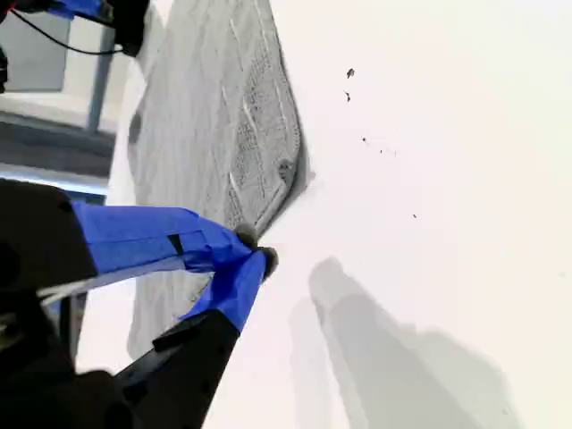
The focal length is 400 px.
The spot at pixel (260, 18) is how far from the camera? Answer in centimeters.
Roughly 22.8 centimeters.

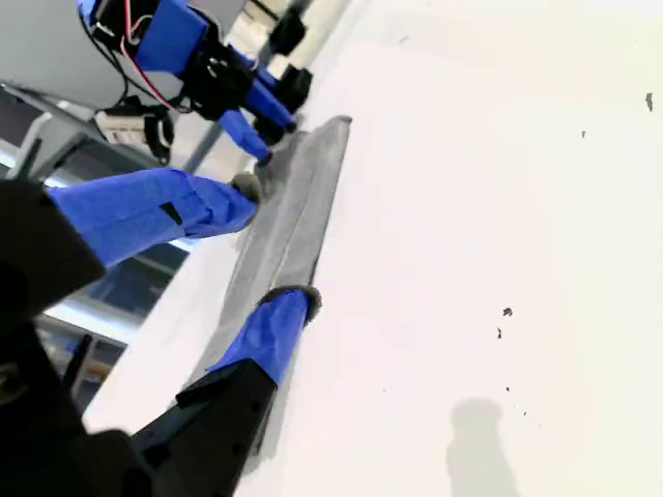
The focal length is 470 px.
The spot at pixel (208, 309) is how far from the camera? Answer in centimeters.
Roughly 52.8 centimeters.

